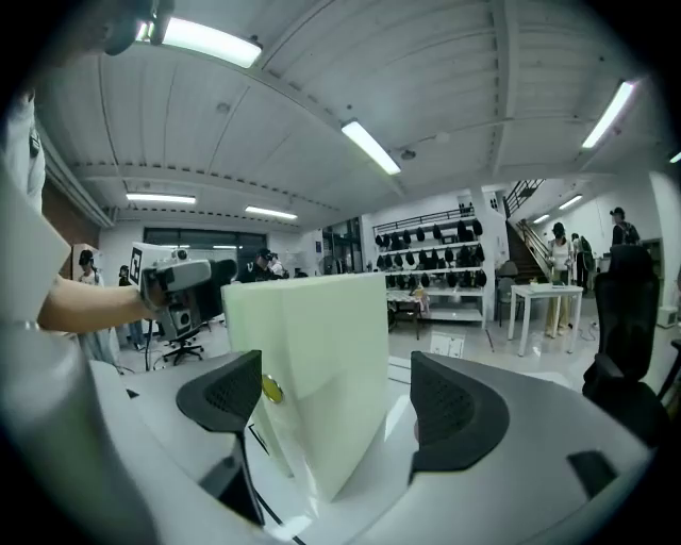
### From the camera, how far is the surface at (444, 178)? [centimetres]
271 cm

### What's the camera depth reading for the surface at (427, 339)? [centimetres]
215 cm

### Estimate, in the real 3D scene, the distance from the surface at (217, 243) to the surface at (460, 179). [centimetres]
606 cm

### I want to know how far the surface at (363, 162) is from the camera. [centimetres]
228 cm

